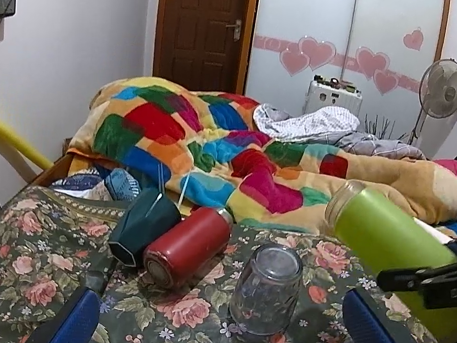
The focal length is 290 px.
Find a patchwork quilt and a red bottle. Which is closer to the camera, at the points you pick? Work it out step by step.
Patchwork quilt: at (200, 144), depth: about 85.9 cm
Red bottle: at (200, 236), depth: about 34.4 cm
Depths: 34.4 < 85.9
Closer to the camera: red bottle
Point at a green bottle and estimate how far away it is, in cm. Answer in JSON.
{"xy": [387, 238], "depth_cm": 21.6}
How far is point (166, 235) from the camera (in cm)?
33.2
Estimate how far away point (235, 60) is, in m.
2.491
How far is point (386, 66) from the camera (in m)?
1.771
